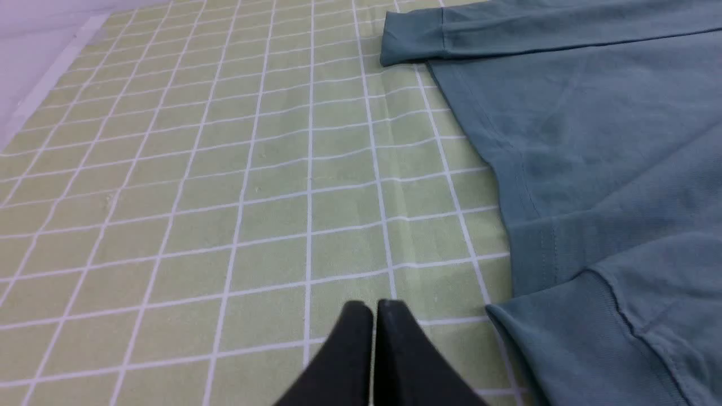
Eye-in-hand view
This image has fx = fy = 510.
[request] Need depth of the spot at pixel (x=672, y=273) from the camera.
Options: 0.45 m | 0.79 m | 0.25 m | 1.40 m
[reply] 0.25 m
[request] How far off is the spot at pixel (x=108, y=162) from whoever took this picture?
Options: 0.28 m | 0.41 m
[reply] 0.41 m
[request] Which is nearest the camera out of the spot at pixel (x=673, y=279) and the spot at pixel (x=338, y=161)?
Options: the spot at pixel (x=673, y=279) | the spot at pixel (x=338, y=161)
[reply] the spot at pixel (x=673, y=279)
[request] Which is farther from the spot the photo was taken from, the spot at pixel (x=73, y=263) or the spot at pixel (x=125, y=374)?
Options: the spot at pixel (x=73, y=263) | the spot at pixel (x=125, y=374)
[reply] the spot at pixel (x=73, y=263)
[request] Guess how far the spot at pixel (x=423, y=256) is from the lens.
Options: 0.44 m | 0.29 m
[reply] 0.29 m
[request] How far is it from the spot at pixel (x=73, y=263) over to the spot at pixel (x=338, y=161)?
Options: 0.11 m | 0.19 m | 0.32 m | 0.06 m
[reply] 0.19 m
